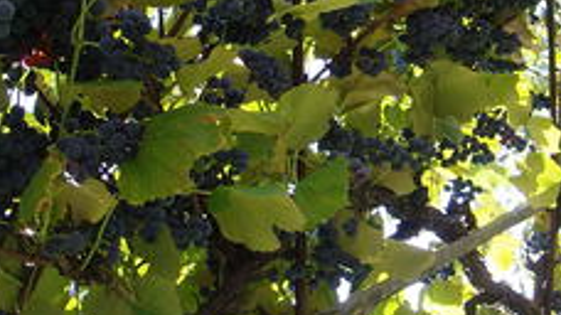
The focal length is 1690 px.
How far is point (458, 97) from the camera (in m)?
2.250
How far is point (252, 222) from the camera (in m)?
1.938
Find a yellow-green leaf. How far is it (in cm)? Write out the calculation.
Pixel: (254, 215)
Edge pixels: (210, 205), (303, 222)
Apparent size = √((303 - 210)² + (222 - 205)²) = 95 px
Real size ≈ 10.8 cm
Depth = focal length · real size / apparent size = 1690 · 10.8 / 95 = 192.1 cm
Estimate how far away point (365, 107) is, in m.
2.201
